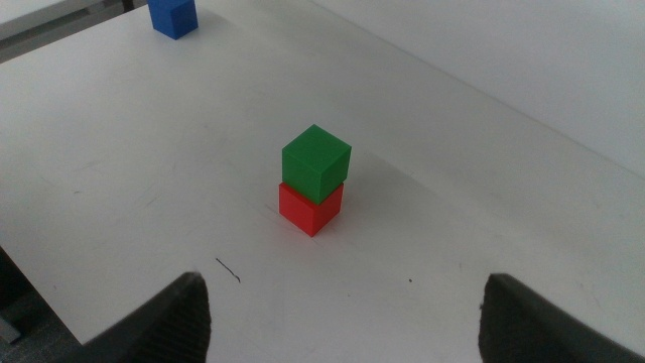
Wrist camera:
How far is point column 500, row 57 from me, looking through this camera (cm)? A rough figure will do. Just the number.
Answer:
65
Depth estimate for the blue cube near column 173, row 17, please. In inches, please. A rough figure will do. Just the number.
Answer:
27
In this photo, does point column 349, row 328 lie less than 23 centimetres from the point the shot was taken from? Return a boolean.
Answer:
False
